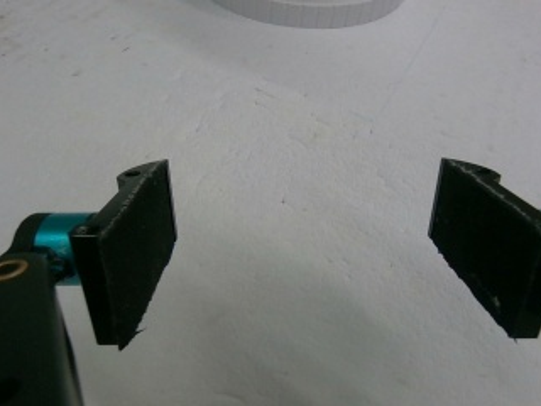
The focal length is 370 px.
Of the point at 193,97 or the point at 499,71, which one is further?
the point at 499,71

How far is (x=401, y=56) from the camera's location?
0.739ft

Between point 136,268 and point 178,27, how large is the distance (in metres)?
0.196

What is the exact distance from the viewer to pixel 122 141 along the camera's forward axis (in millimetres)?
172

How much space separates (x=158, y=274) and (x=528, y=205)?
8.9 centimetres

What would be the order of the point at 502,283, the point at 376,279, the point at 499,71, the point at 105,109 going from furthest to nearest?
the point at 499,71, the point at 105,109, the point at 376,279, the point at 502,283

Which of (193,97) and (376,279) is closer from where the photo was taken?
(376,279)

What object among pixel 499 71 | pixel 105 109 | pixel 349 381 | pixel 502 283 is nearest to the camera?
pixel 502 283

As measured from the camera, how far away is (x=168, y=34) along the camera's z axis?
0.737 feet

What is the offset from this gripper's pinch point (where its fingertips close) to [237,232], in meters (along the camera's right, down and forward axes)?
(-0.023, 0.003, 0.034)

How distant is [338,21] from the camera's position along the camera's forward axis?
0.776ft

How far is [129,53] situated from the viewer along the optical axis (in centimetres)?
21.2

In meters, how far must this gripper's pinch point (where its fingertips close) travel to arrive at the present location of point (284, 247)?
0.033

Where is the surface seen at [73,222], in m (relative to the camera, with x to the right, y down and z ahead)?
(-0.043, 0.004, 0.081)

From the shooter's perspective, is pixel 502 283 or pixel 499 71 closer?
pixel 502 283

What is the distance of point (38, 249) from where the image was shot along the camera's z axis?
0.078 metres

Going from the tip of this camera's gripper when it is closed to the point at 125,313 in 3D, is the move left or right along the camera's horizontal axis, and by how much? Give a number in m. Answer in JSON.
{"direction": "left", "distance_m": 0.040}

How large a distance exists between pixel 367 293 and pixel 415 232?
0.036m

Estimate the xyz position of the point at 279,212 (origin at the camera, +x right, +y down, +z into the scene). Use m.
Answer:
(0.004, 0.004, 0.153)

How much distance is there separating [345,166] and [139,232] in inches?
4.34

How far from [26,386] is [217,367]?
81 millimetres

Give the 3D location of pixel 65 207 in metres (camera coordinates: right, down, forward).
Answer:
(-0.084, 0.002, 0.149)

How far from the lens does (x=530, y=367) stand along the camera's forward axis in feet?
0.400

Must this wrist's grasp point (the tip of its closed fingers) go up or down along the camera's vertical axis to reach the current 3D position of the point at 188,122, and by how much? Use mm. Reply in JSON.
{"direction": "up", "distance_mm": 48}

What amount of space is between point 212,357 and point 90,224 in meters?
0.068

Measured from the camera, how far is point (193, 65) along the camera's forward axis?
208 mm

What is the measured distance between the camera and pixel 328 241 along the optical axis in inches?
5.77
